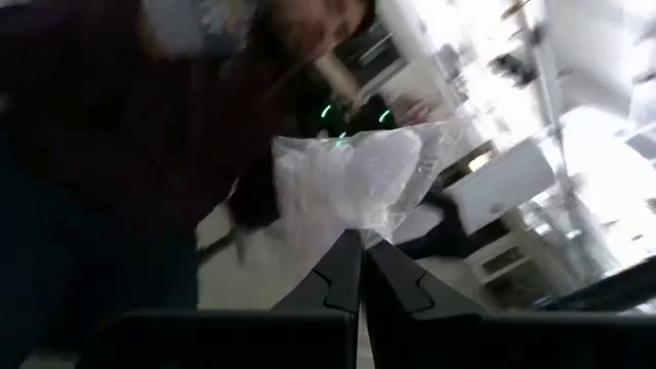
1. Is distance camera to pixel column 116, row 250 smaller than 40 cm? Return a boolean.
False
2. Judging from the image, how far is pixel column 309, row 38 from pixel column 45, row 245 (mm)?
603 mm
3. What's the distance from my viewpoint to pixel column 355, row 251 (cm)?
9 cm
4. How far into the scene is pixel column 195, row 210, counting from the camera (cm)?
69 cm
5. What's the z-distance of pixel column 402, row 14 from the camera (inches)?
191 in
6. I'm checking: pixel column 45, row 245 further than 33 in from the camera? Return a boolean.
False
